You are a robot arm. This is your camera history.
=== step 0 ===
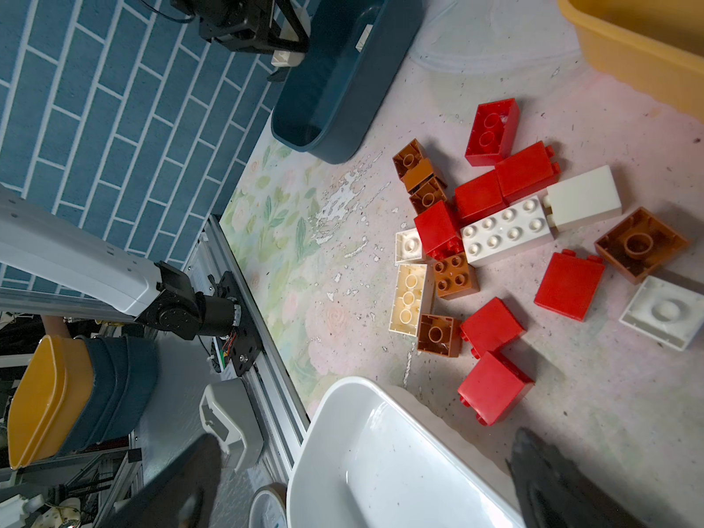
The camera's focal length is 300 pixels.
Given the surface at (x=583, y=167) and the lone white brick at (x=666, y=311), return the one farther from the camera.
the surface at (x=583, y=167)
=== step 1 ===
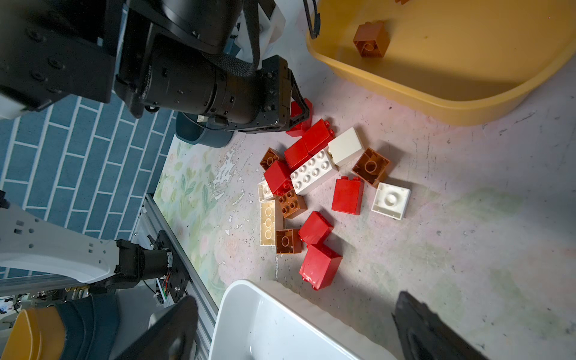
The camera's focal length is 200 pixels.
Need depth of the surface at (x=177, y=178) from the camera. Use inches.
22.7 inches
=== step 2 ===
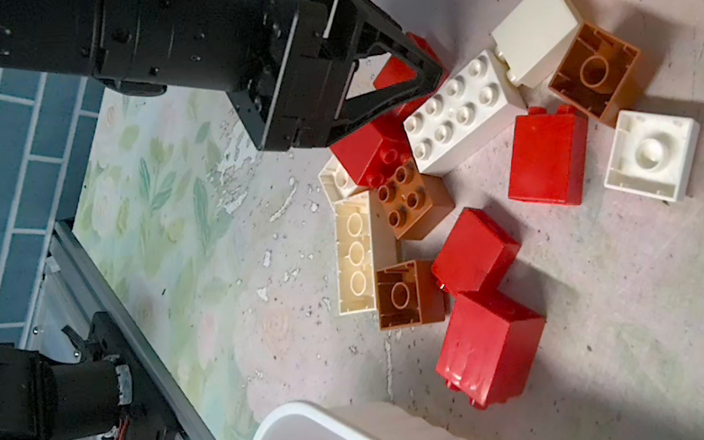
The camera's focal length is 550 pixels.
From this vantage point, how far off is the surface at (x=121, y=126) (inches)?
26.3 inches
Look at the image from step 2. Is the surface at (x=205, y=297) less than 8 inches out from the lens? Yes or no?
no
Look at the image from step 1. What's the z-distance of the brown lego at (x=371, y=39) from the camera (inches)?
9.5 inches
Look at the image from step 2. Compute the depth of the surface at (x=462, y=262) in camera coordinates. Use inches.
10.8 inches
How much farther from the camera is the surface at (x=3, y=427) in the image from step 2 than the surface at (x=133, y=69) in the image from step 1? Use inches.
13.8 inches
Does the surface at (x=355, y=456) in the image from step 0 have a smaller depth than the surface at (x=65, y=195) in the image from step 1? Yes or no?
yes
